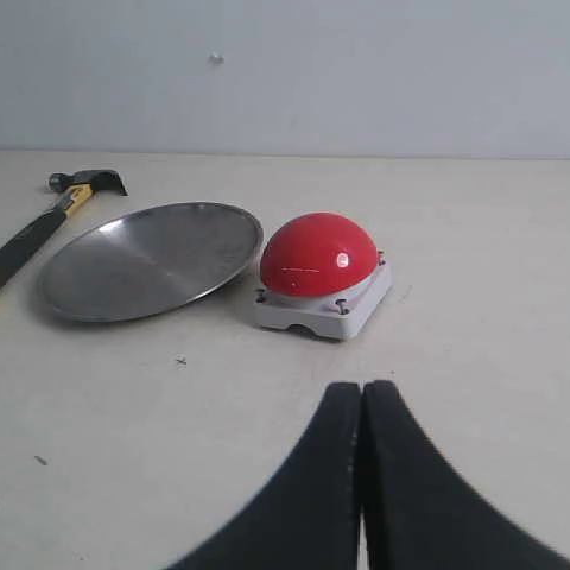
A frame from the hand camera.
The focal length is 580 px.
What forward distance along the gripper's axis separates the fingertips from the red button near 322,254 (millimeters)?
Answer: 299 mm
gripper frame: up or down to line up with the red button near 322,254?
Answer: down
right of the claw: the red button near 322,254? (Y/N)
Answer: N
